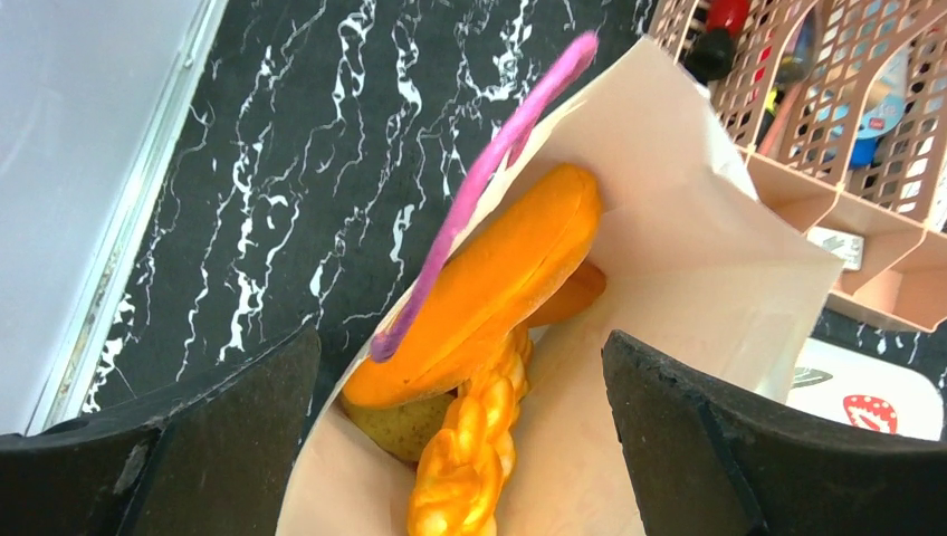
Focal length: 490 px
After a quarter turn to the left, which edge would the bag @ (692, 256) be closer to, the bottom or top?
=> top
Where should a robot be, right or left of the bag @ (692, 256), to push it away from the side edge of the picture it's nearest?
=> right
